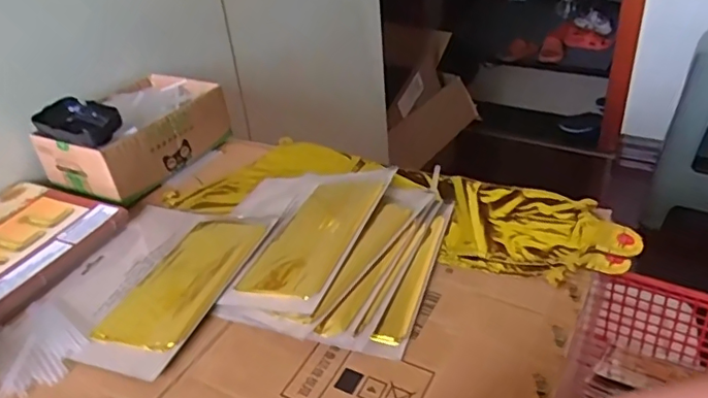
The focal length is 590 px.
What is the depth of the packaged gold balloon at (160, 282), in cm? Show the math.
Edge pixels: (69, 357), (274, 218)
Real span ≈ 21.9 cm
Span in pixels = sqrt((274 - 69)^2 + (357 - 218)^2) = 248 px
Depth = focal length * real span / span in pixels = 590 * 21.9 / 248 = 52.1 cm
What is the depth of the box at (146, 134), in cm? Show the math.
Edge pixels: (49, 181), (224, 97)
Real span ≈ 22.5 cm
Span in pixels = sqrt((224 - 49)^2 + (181 - 97)^2) = 194 px
Depth = focal length * real span / span in pixels = 590 * 22.5 / 194 = 68.4 cm
